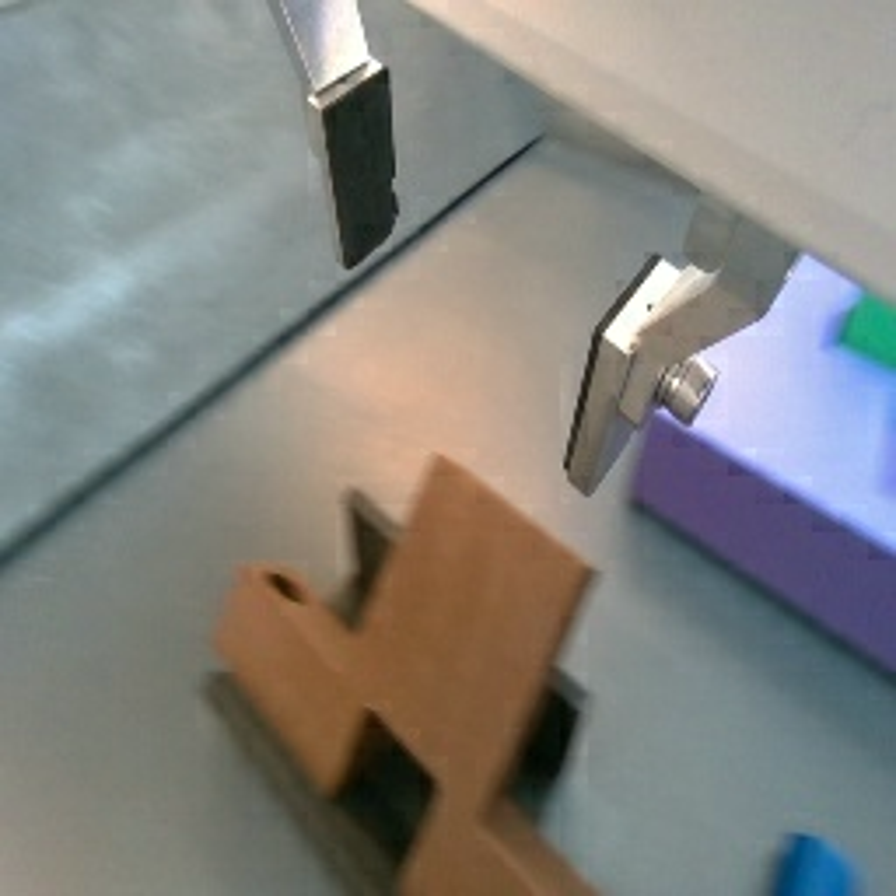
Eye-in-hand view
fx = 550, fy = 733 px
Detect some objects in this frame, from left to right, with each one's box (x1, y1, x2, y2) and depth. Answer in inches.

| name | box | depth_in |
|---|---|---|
| brown wooden block | [217, 458, 592, 896] | 7.1 |
| black plastic part | [318, 66, 399, 270] | 5.7 |
| purple box | [634, 259, 896, 672] | 9.6 |
| green block | [840, 294, 896, 368] | 11.2 |

